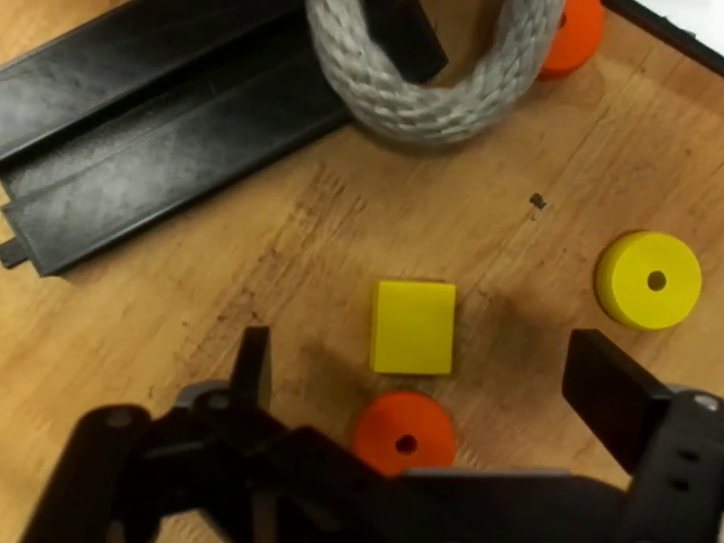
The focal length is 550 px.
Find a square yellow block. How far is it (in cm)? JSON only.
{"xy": [413, 325], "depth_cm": 19.0}
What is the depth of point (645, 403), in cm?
12.5
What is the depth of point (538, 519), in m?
0.086
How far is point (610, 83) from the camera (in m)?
0.206
